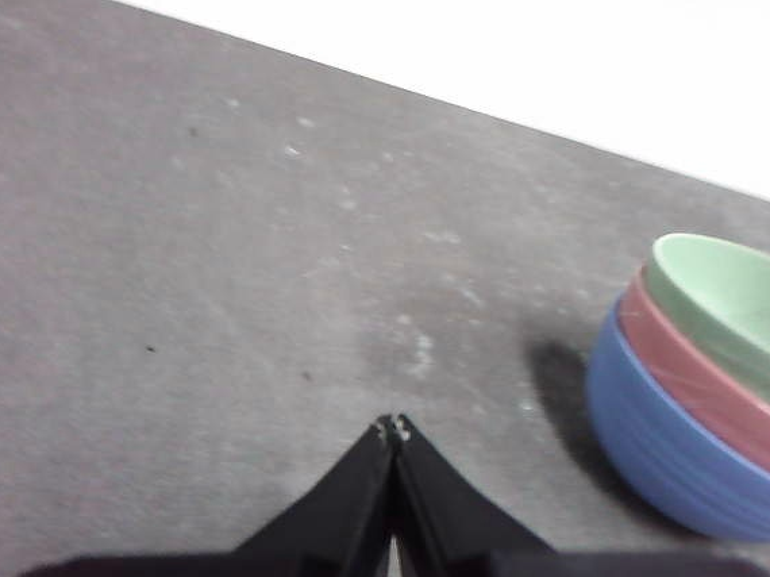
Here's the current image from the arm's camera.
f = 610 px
Could you work out how far sideways the hand must move to line up with the red bowl at pixel (x=765, y=435)?
A: 14.7 cm to the right B: 14.7 cm to the left
A: 14.7 cm to the right
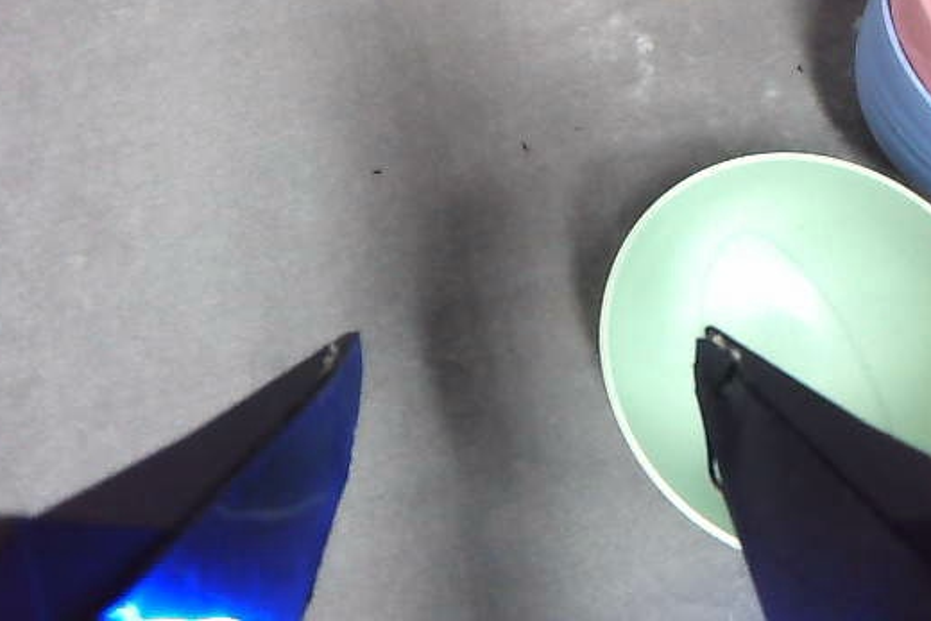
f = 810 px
Could you work out how far sideways the hand must move to line up with the green bowl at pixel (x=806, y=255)?
A: 12.0 cm to the left B: 12.0 cm to the right
B: 12.0 cm to the right
